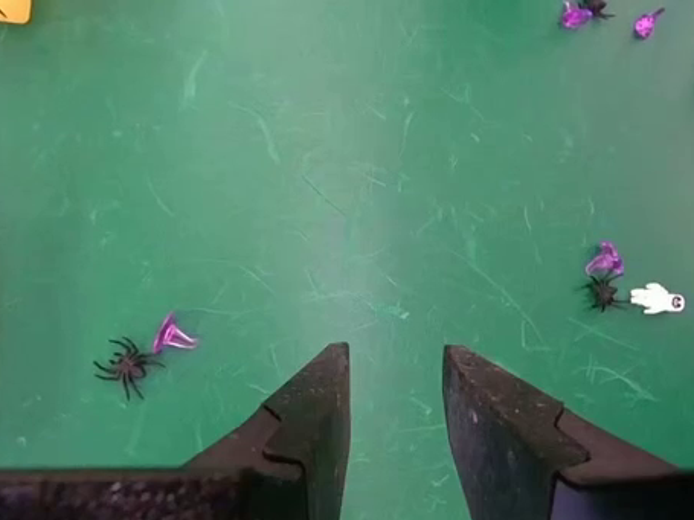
Of the black spider at [601, 290] or the purple witch hat at [171, 337], which would a left-moving sweep hit last?
the purple witch hat
Is the purple witch hat at [171, 337]'s center x pixel coordinate greater than the black spider at [601, 290]'s?
no
